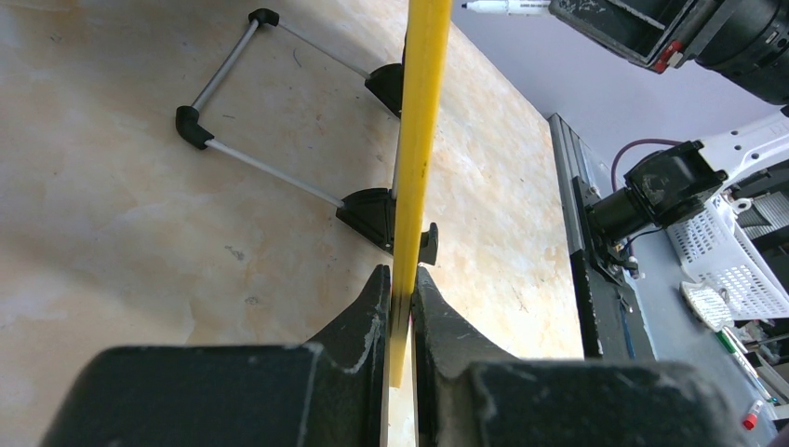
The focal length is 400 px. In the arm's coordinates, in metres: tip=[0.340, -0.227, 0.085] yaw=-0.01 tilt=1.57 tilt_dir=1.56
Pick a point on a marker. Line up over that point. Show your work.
Marker: pixel (746, 421)
Spot straight below the gripper: (310, 344)
Error right in the picture: about -0.032 m, after correcting for the viewing angle (in raw pixels, the point is right of the landing spot)
Error up in the picture: about -0.073 m
Picture right, in the arm's axes = (cos(yaw), sin(yaw)) = (cos(-0.01), sin(-0.01)) = (1.000, -0.010)
Picture up, in the arm's axes = (-sin(yaw), cos(yaw)) = (0.010, 1.000)
Move = error right * picture right + error up * picture up = -0.032 * (1.000, -0.010) + (-0.073) * (0.010, 1.000) = (-0.033, -0.073) m
Target = tip + move = (0.340, -0.227) + (-0.033, -0.073) = (0.307, -0.300) m
Distance to move = sqrt((-0.033)^2 + (-0.073)^2) = 0.080 m
Lined up to begin with (within 0.02 m)? 0.080 >= 0.02, so no
